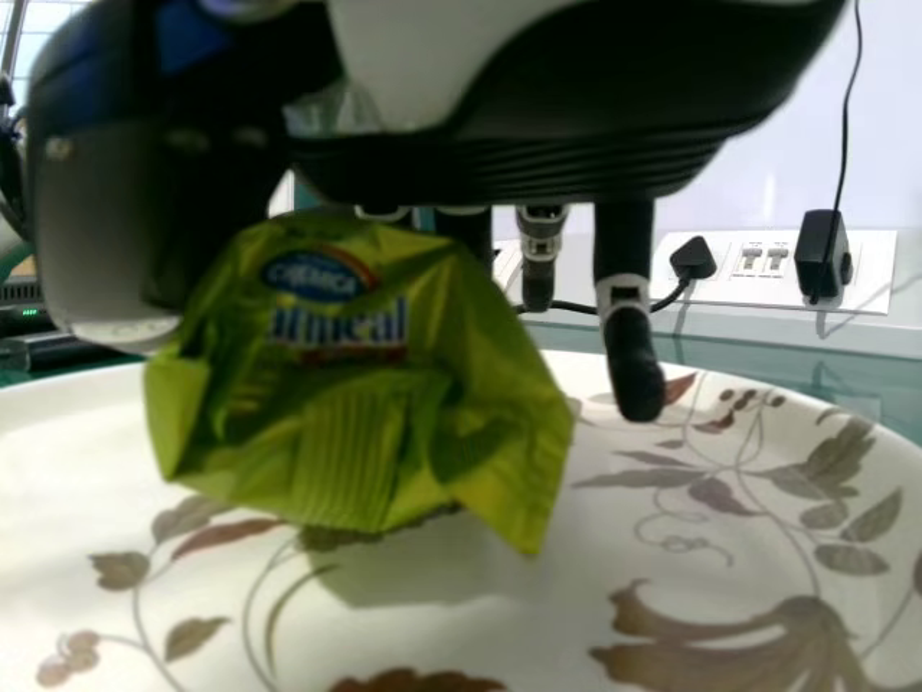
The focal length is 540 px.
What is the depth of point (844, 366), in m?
0.319
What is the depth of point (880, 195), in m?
0.367
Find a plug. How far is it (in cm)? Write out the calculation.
Location: (693, 263)
Edge pixels: (674, 270), (710, 252)
Size in pixels = √((710 − 674)² + (270 − 252)²) = 40 px
True size ≈ 3.5 cm
Depth = focal length × true size / size in pixels = 540 × 3.5 / 40 = 47.2 cm
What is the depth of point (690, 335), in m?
0.441
